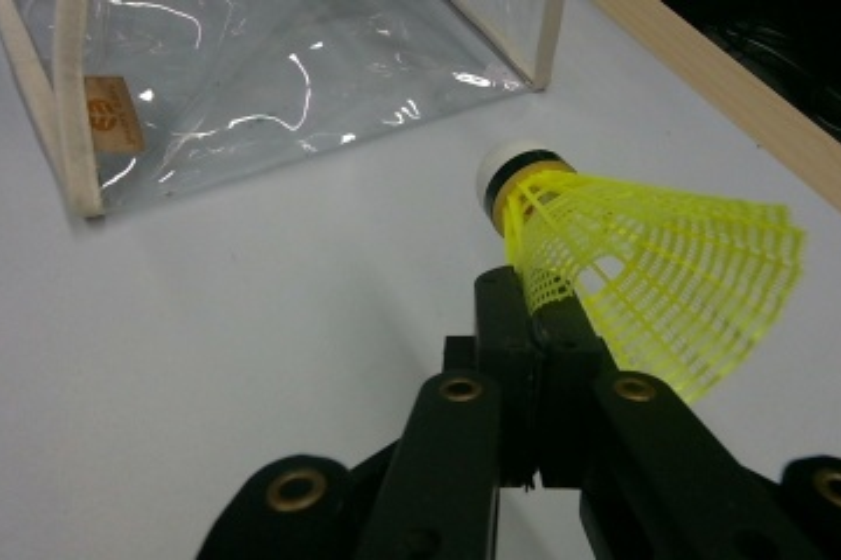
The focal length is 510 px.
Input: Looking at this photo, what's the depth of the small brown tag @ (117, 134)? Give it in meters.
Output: 0.214 meters.
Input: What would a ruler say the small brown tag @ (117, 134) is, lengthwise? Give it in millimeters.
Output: 30 millimeters.
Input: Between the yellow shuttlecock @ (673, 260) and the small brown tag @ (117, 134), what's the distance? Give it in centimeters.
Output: 22.9 centimeters.
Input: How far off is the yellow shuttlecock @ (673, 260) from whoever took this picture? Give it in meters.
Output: 0.110 meters.
